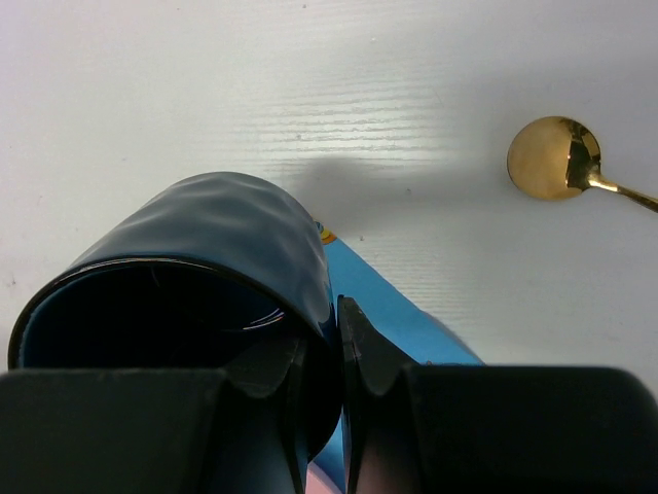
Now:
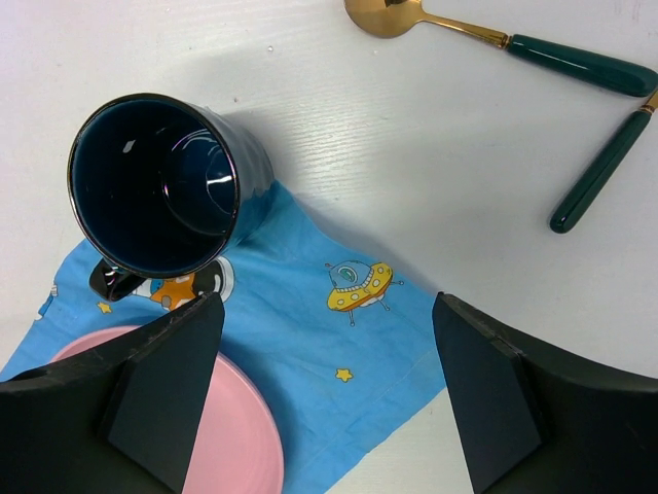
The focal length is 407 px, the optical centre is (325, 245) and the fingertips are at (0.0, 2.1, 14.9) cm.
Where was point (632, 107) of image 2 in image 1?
out of view
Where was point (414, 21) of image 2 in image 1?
[586, 186]
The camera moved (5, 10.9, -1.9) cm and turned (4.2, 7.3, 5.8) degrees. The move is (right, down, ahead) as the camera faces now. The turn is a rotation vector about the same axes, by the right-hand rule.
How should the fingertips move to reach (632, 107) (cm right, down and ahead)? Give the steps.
Match in image 1: out of view, so can't triangulate
Estimated depth ~ 23.8 cm
Right of the camera ~ 18.3 cm
Down from the camera ~ -8.2 cm
Offset = (right, down, depth) - fingertips = (18.3, -8.2, 23.8) - (0.0, 2.1, 14.9) = (18.3, -10.3, 8.9) cm
Between the fingers? no
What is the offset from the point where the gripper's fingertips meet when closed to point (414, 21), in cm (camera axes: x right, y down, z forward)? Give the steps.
Match in image 1: (586, 186)
Lens distortion: small
Without the rotation = (586, 186) rotated by (-4.2, -7.3, -5.8) degrees = (511, 198)
Parallax in y = 198 - 21 = 177 px
Pixels from centre = 198 - 245 = -47 px
Depth = (focal length * move down - pixels from centre * move ahead) / parallax = (407 * 10.9 - (-47) * (-1.9)) / 177 = (4436.3 - 89.3) / 177 = 4347 / 177 = 24.6 cm
Right of the camera ~ 5.5 cm
Down from the camera ~ -13.7 cm
Offset = (right, down, depth) - fingertips = (5.5, -13.7, 24.6) - (0.0, 2.1, 14.9) = (5.5, -15.8, 9.7) cm
Between the fingers? no
